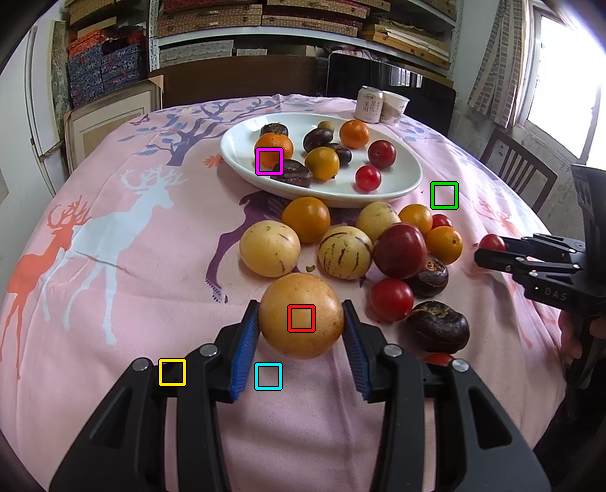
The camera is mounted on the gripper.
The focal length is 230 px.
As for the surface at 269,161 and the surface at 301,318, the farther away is the surface at 269,161.
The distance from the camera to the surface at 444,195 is 27.8 centimeters.
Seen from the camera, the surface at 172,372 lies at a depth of 6.8 centimeters.
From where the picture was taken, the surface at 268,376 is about 11.8 centimeters away.
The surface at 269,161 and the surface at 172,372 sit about 22.9 centimeters from each other.
